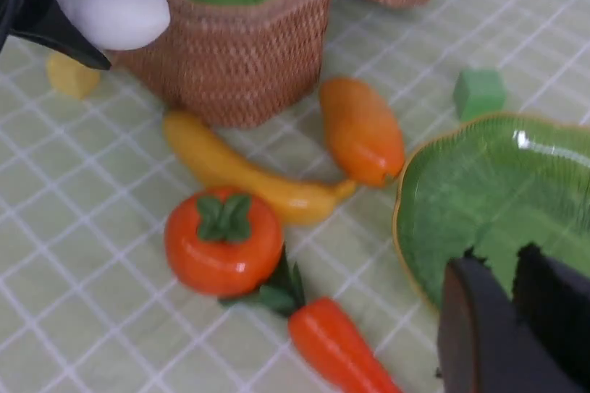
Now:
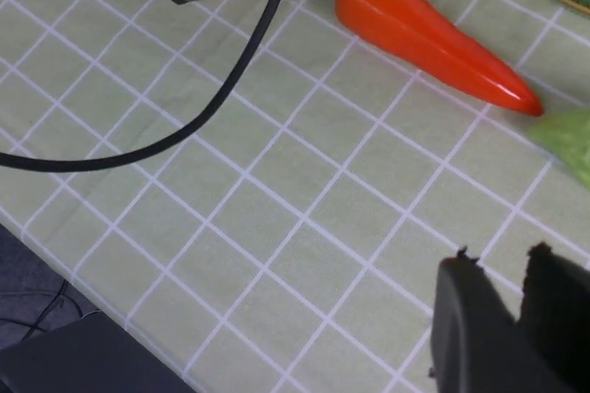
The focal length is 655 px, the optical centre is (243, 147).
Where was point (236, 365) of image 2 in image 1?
out of view
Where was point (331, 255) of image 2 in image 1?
out of view
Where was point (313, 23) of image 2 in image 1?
[248, 323]
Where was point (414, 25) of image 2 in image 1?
[339, 347]
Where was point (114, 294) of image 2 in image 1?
out of view
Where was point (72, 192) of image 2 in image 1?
out of view
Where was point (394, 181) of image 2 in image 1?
out of view
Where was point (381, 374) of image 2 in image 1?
out of view
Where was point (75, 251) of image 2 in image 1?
out of view
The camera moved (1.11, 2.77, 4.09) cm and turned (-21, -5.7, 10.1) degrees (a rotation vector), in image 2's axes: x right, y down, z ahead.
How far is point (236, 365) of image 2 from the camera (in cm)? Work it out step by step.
Match in image 1: out of view, so can't triangulate
Depth by eye ~ 38.3 cm
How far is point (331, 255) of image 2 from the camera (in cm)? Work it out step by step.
Match in image 1: out of view, so can't triangulate
Depth by eye ~ 39.7 cm
